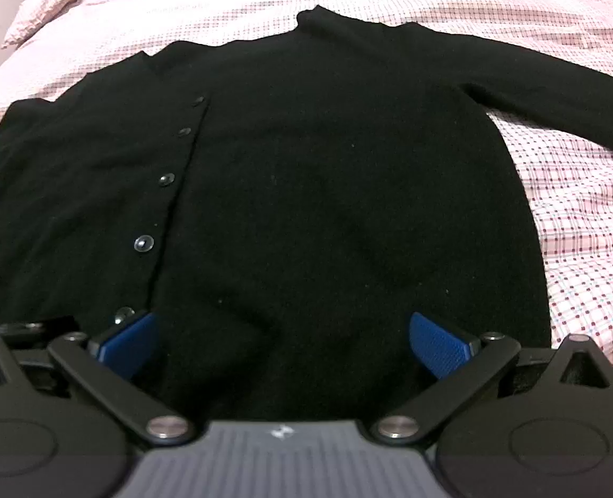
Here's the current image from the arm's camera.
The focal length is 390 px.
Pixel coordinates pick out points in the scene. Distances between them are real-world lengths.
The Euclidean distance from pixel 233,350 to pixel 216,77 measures 26.1cm.
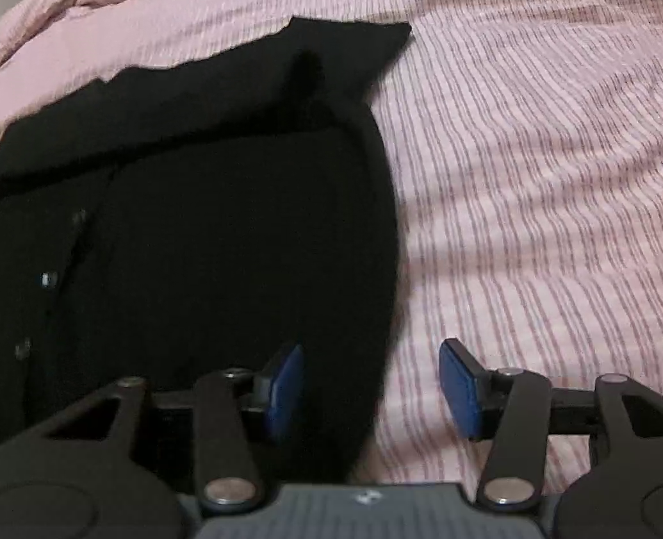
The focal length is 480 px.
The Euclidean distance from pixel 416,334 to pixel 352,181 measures 10.1cm.
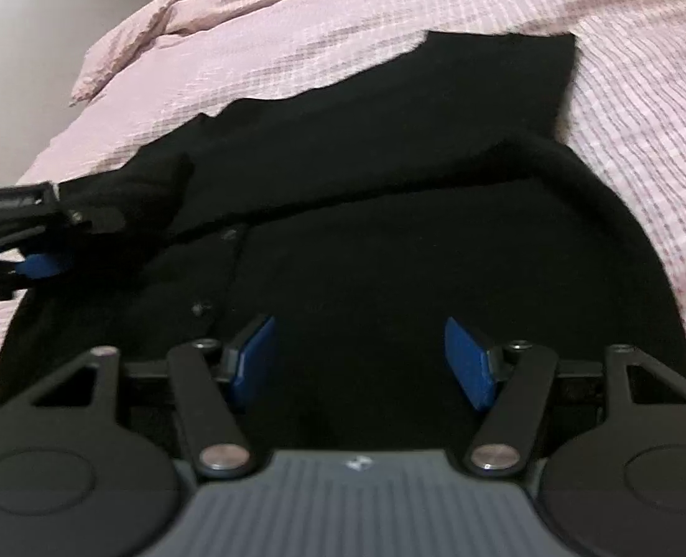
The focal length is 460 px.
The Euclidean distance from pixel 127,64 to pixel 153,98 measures 59.3cm.
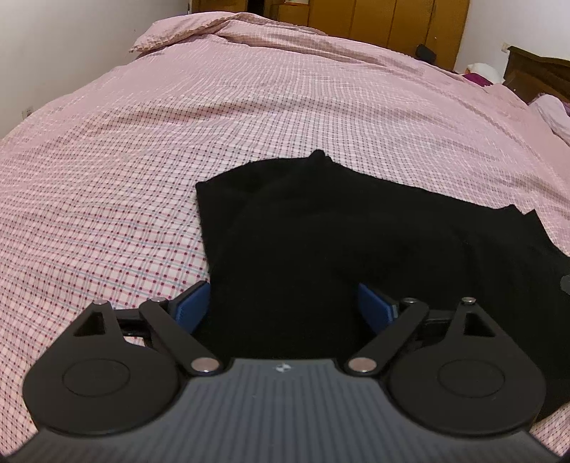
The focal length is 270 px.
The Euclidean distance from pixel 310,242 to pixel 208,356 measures 12.0cm.
